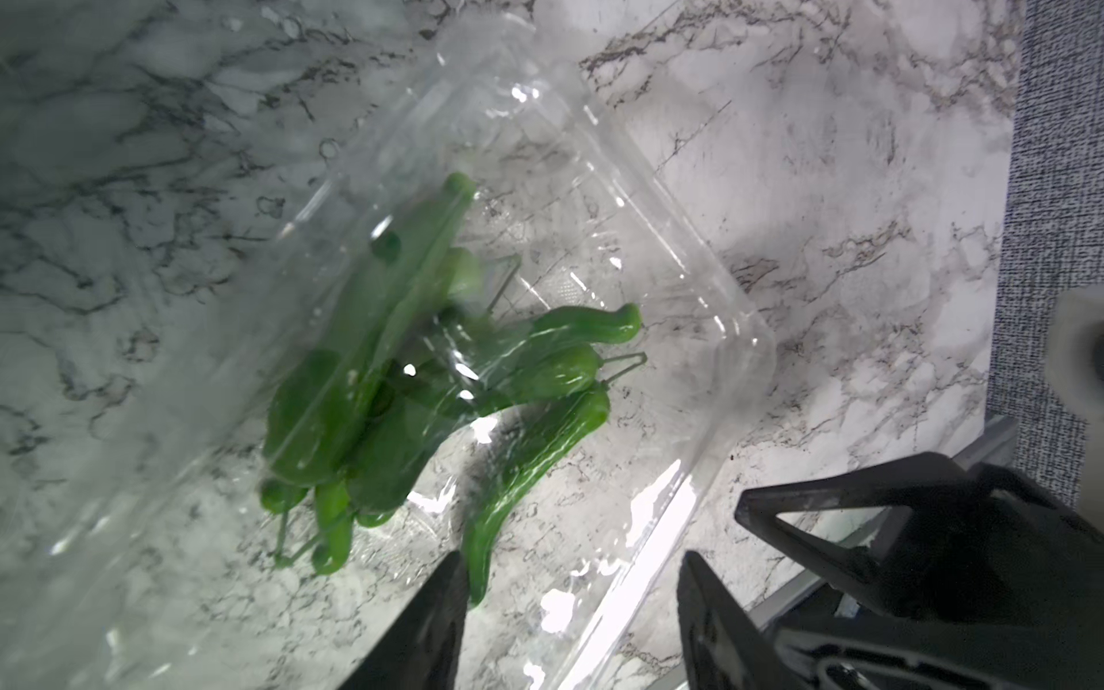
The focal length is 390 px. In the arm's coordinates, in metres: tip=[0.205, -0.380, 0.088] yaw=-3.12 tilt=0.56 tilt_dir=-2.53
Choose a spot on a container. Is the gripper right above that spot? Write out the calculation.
Container: at (155, 600)
Where the gripper would land: (481, 453)
Error right in the picture ~ -0.104 m
Error up in the picture ~ -0.026 m
Picture right, in the arm's axes = (cos(yaw), sin(yaw)) = (cos(-3.12), sin(-3.12)) = (-1.000, -0.022)
Picture up, in the arm's axes = (-sin(yaw), cos(yaw)) = (0.022, -1.000)
Move = error right * picture right + error up * picture up = -0.104 * (-1.000, -0.022) + (-0.026) * (0.022, -1.000) = (0.103, 0.028) m
Target = tip + move = (0.205, -0.380) + (0.103, 0.028) = (0.308, -0.352) m
Length of the move = sqrt(0.103**2 + 0.028**2) = 0.107 m
Lined up (within 0.02 m)? 0.107 >= 0.02, so no
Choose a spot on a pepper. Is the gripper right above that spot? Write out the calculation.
Pepper: at (324, 398)
Where the gripper would land: (481, 453)
Error right in the picture ~ -0.050 m
Error up in the picture ~ 0.035 m
Picture right, in the arm's axes = (cos(yaw), sin(yaw)) = (cos(-3.12), sin(-3.12)) = (-1.000, -0.022)
Picture up, in the arm's axes = (-sin(yaw), cos(yaw)) = (0.022, -1.000)
Move = error right * picture right + error up * picture up = -0.050 * (-1.000, -0.022) + 0.035 * (0.022, -1.000) = (0.051, -0.034) m
Target = tip + move = (0.205, -0.380) + (0.051, -0.034) = (0.256, -0.414) m
Length of the move = sqrt(0.051**2 + (-0.034)**2) = 0.061 m
Lined up (within 0.02 m)? 0.061 >= 0.02, so no
